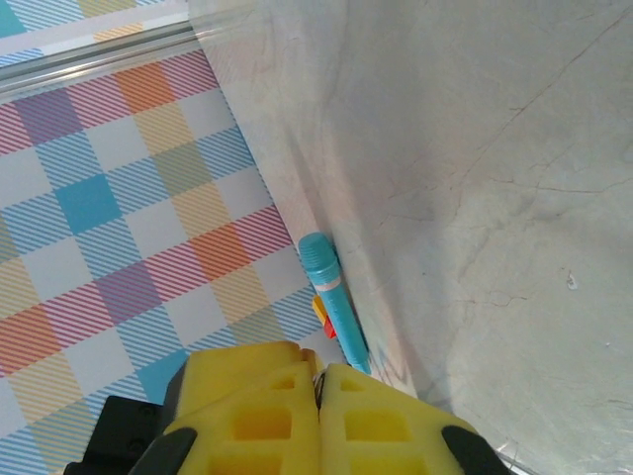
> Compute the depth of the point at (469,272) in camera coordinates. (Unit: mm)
274mm.
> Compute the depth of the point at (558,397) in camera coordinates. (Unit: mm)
244mm.
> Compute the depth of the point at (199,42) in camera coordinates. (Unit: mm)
763mm.
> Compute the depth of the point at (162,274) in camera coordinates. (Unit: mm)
701mm.
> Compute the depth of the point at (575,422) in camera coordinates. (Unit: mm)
240mm.
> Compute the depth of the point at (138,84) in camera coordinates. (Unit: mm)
737mm.
